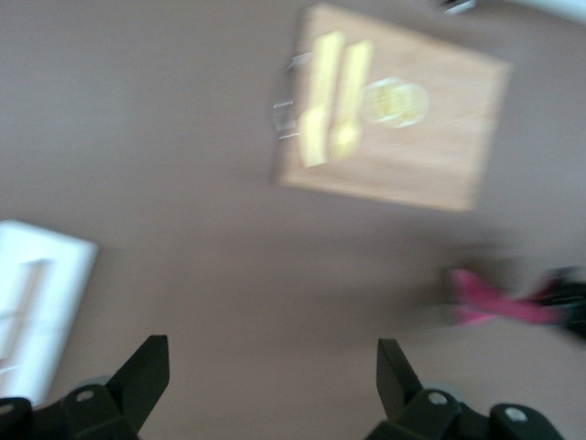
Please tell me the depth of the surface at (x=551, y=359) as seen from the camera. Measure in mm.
Roughly 776 millimeters from the viewpoint.
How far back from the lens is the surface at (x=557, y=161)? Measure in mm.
Depth: 665 millimeters.
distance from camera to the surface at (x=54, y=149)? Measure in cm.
Around 42.1 centimeters.
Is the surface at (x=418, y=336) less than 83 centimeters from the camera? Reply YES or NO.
YES
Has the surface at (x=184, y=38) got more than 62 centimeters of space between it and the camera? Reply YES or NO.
NO
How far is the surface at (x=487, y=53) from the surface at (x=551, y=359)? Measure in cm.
It comes to 66.1 centimeters.
